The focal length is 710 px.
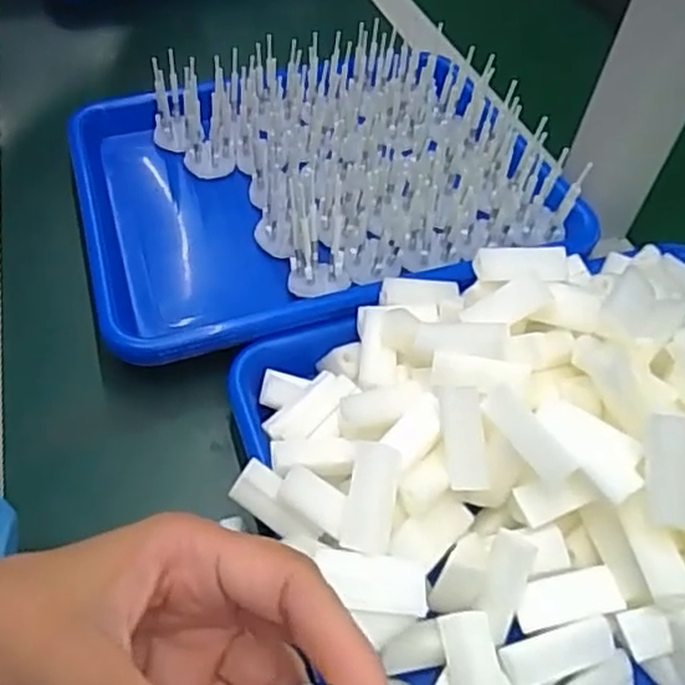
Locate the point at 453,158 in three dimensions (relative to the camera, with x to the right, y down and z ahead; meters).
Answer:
(0.080, -0.139, 0.520)

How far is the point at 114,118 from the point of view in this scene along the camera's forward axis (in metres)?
0.525

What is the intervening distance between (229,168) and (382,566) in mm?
314

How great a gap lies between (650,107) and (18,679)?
0.449 m

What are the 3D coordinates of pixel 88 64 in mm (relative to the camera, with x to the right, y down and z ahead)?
(-252, -275, 636)

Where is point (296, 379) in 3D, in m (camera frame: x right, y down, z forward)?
(-0.028, 0.017, 0.409)

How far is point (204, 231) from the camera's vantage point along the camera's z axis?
19.53 inches

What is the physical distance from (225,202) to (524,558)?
30.0cm

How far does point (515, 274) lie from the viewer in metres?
0.388

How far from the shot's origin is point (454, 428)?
0.350 metres

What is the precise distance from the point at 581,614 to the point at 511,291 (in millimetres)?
145

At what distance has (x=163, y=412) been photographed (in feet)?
1.399

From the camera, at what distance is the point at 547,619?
355 mm

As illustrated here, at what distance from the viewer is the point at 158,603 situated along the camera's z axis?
0.240 meters

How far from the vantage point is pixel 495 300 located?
1.257 feet

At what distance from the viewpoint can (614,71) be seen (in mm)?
449

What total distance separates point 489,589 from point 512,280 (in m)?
0.146

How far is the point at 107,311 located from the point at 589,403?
0.261m
